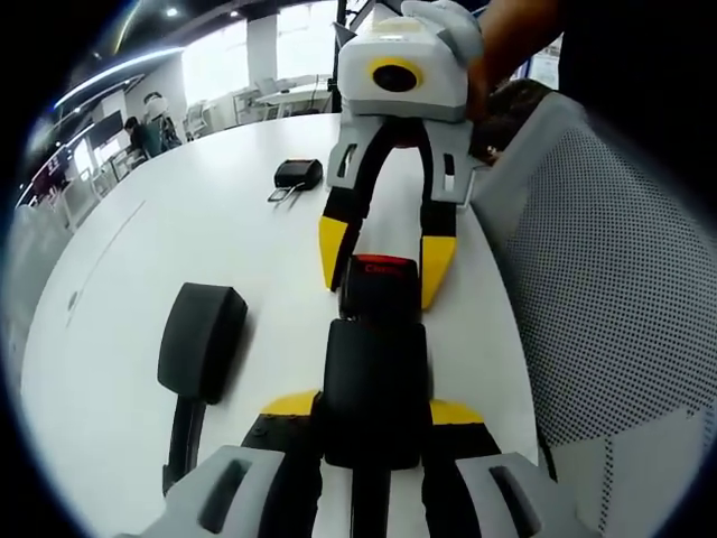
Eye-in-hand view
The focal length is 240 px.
Find the distance between the point at x=217, y=291 and the camera. (Unit: inches) Answer: 5.0 inches
The point at x=340, y=117 or the point at x=435, y=372: which one is farther away from the camera? Answer: The point at x=340, y=117
How do the point at x=416, y=105 and the point at x=231, y=189 compare, which is closer to the camera? Answer: The point at x=416, y=105
Find the depth of the point at x=493, y=194. (Unit: inches) Answer: 9.4 inches
Guess how far the point at x=453, y=164 is from the lens. (Unit: inches) Answer: 5.2 inches
How far off is the point at x=217, y=291 from the point at x=493, y=194? (Unit: inches) Answer: 11.4 inches
